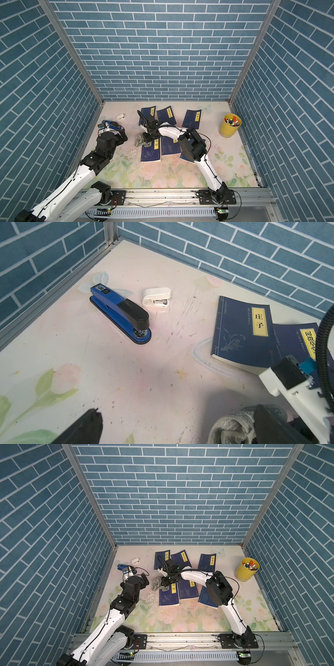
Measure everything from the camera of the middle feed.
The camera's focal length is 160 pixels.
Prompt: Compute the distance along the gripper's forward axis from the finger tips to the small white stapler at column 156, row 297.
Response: 27.9 cm

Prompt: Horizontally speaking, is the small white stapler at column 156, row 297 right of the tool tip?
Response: No

